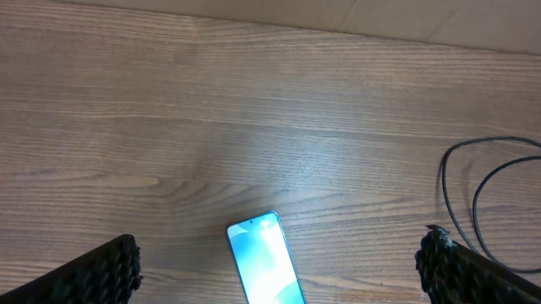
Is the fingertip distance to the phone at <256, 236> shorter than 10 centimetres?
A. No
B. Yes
A. No
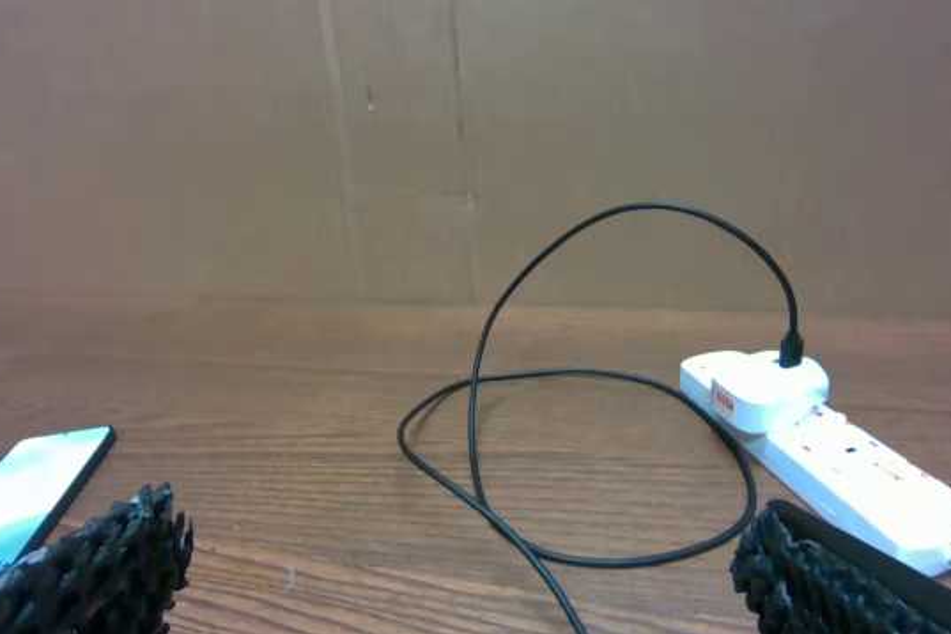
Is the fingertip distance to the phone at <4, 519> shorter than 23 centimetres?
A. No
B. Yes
A. No
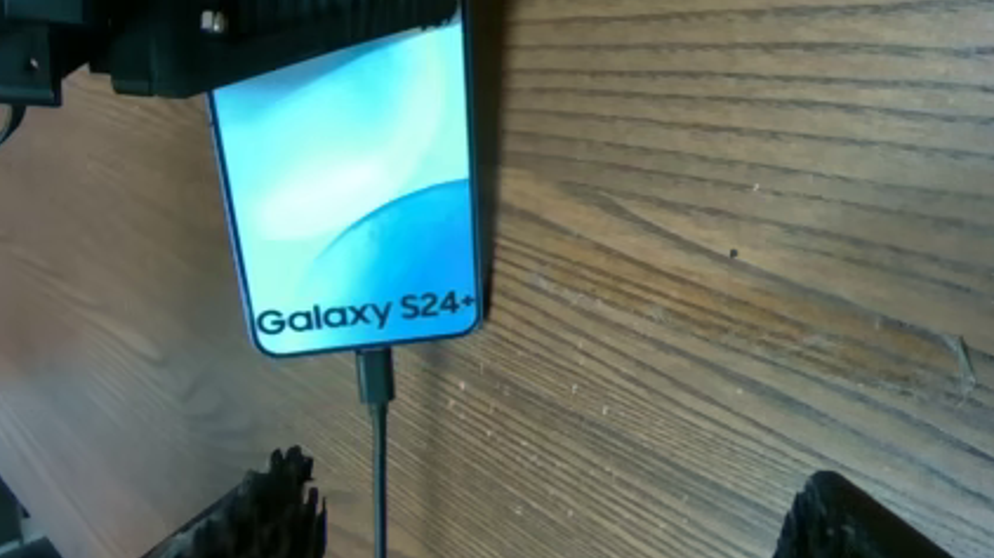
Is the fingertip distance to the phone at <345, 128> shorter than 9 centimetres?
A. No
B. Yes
A. No
